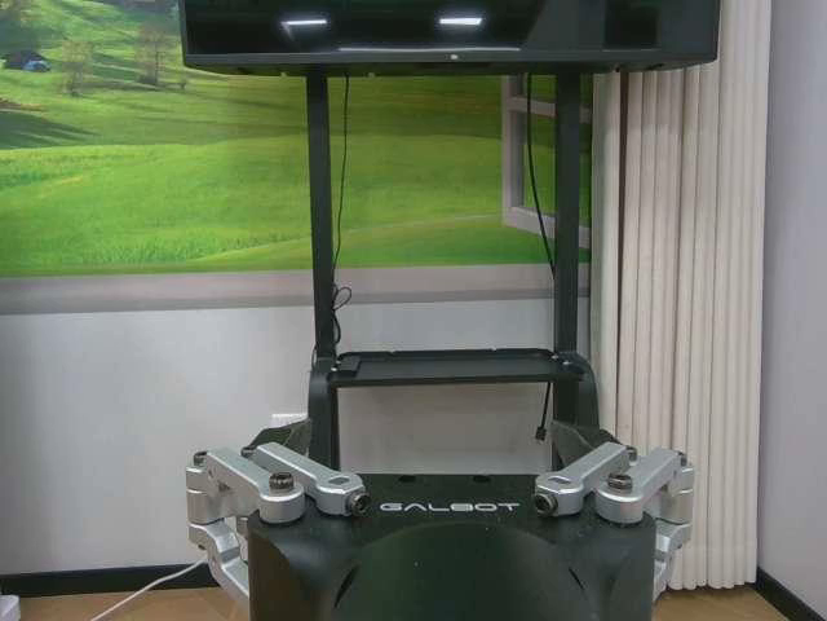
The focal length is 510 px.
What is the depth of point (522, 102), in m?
1.155
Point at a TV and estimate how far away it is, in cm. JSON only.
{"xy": [446, 31], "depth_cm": 88.6}
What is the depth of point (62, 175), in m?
1.107
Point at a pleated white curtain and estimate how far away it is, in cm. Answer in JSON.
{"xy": [672, 286], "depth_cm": 107.3}
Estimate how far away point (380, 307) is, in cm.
119.1
